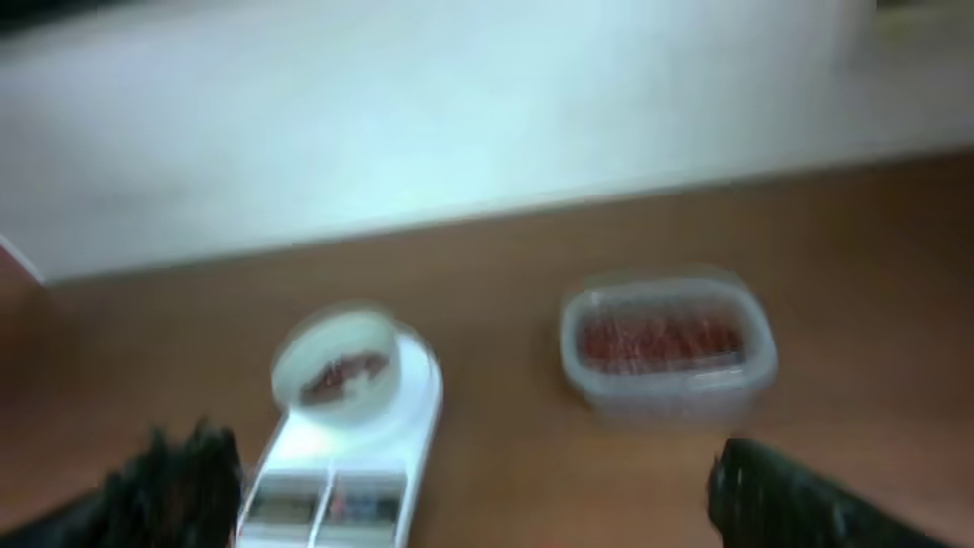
Report the distance the scale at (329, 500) lies ahead of the fingertips along the gripper's heading. In meters, please. Format: JSON
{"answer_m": 0.220}

In order to align with the scale, should the arm translate left or right? Format: JSON
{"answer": "left"}

Relative to the claw's center line in the wrist camera, how far up or down is the scale in meters? Format: JSON Use signs: + is down.
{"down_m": 0.270}

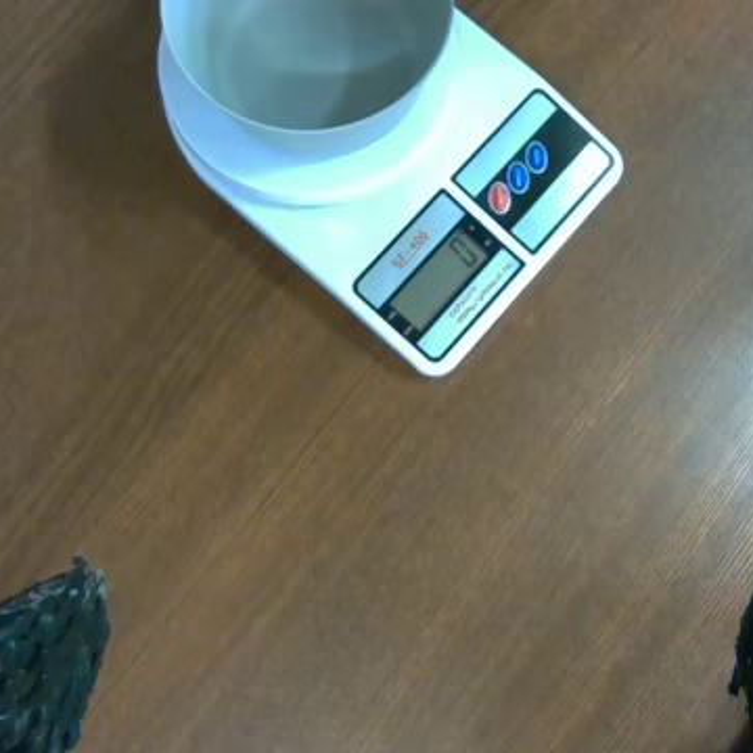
Report the distance the scale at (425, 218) lies ahead of the fingertips along the gripper's heading. In meters, please. Format: JSON
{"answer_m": 0.260}

In order to align with the display, should the arm translate left or right? Format: JSON
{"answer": "right"}

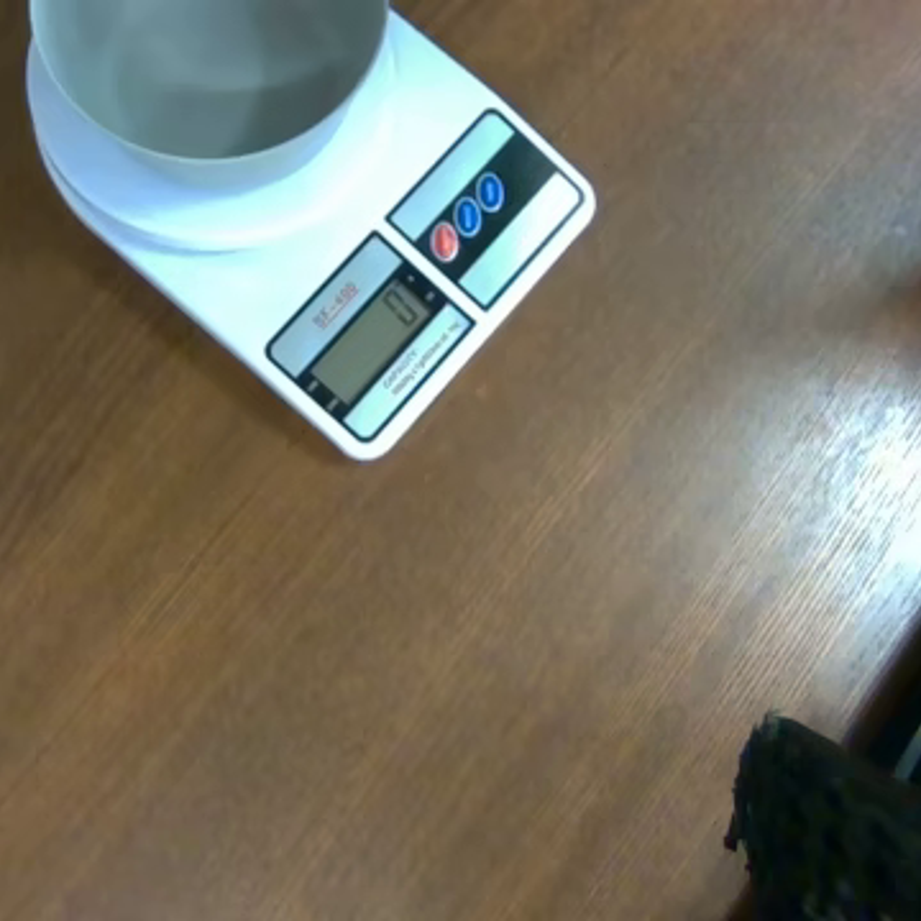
Report the distance the display lies ahead of the fingertips along the gripper's heading. In meters, please. Format: JSON
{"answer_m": 0.253}

In order to align with the display, should the arm translate left or right? Format: JSON
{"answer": "right"}

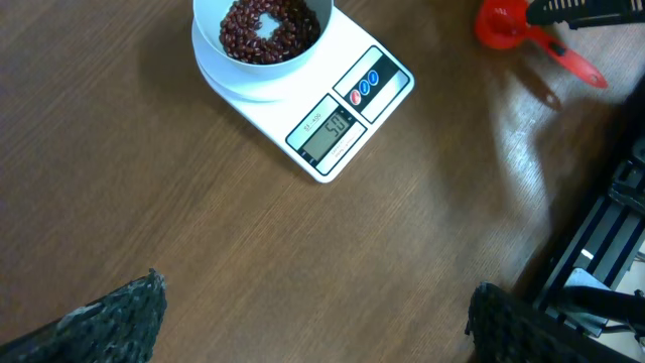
Report the distance the display at (335, 127) lies ahead of the fingertips along the gripper's heading. In meters, please. Format: JSON
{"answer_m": 0.253}

In order to align with the scale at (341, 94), should the arm translate left or right? Format: JSON
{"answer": "right"}

